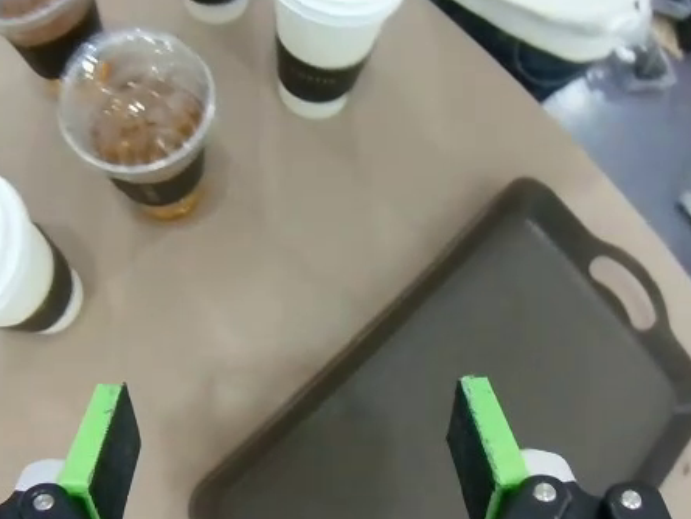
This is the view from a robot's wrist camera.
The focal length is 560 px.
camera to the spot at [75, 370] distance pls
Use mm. The depth is 387 millimetres.
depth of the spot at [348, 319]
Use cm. Its depth is about 43.1 centimetres.
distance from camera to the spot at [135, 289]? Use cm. Depth: 40.9 centimetres.
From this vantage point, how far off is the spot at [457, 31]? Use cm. Its depth is about 51.1 centimetres.
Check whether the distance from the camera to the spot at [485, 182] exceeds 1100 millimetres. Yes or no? No.
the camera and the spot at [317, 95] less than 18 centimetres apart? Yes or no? No.
